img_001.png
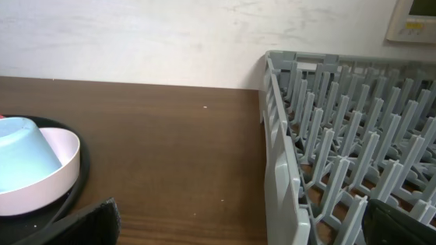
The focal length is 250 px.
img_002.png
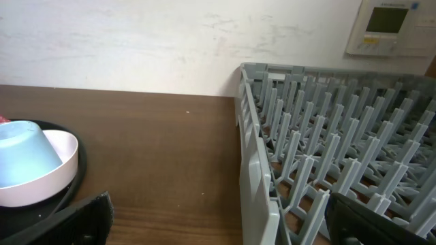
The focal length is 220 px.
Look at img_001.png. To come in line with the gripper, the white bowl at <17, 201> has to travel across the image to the right.
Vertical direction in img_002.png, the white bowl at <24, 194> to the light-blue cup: up.
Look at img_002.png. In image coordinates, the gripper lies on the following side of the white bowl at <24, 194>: right.
